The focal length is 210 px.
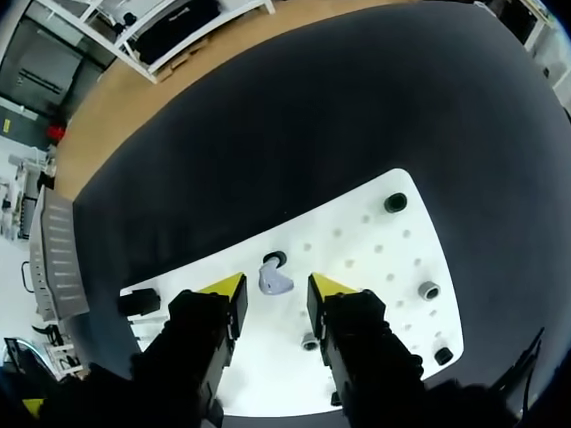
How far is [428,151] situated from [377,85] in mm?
65

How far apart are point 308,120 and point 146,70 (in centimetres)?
188.5

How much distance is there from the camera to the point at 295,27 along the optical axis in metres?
1.022

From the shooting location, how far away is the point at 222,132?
0.163 m

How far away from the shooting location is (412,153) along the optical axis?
123 mm

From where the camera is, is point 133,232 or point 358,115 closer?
point 358,115

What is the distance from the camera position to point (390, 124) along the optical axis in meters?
0.129

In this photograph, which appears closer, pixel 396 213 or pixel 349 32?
pixel 396 213

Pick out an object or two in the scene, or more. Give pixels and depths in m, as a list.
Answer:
- small lavender earbud [274,283]: 0.101 m
- board [376,257]: 0.120 m

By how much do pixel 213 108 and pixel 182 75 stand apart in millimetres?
1592

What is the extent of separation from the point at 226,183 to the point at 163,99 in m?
1.621

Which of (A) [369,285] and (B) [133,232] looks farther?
(B) [133,232]

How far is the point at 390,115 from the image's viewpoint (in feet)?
0.423

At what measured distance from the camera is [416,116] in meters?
0.123

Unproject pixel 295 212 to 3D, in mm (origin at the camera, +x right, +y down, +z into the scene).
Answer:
(7, -1, 141)

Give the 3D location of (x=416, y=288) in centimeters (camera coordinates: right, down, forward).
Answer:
(8.3, 4.9, 11.1)

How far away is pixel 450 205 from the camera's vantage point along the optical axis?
4.46 inches

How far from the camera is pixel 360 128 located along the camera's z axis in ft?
0.441
